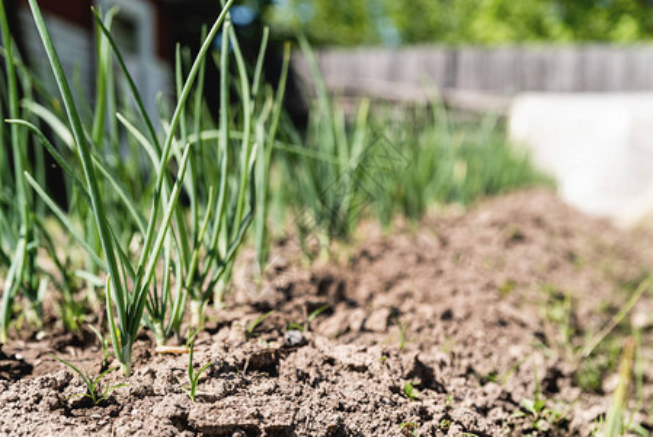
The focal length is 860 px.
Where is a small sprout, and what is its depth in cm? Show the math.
Pixel: (92, 383)
Edge pixels: (50, 354), (108, 395)
Size in the image = √((108 − 50)² + (395 − 354)²) = 71 px
True size ≈ 5.0 cm
Distance = focal length × true size ÷ size in the image = 860 × 5.0 ÷ 71 = 60.6 cm
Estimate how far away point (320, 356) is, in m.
0.673
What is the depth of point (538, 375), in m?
0.770
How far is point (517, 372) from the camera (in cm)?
77.3
